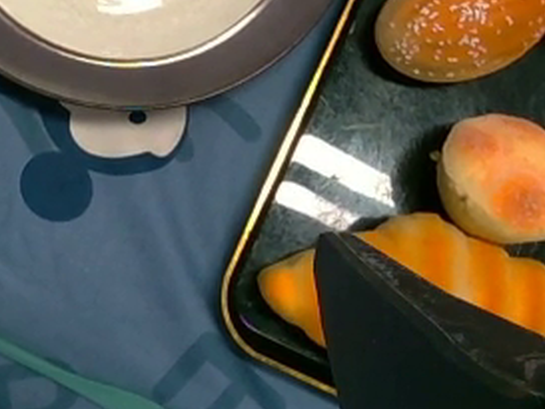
Need depth of the black gold-rimmed tray @ 352,144 from the camera.
=> 39.9 centimeters
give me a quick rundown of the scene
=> A dark tray with a gold edge holds several pieces of bread on the right. A dish with a dark rim and pale centre is at the top left, on a blue patterned cloth. A black gripper finger reaches in from the bottom right, and part of a green item shows at the bottom left.
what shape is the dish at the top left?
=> Round
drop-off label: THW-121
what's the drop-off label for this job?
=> The drop-off label is THW-121.
Quick one: depth of the point at 68,290?
=> 36.4 centimeters
How far is the black gold-rimmed tray @ 352,144 from the small round golden bun @ 514,178?
=> 7.5 centimeters
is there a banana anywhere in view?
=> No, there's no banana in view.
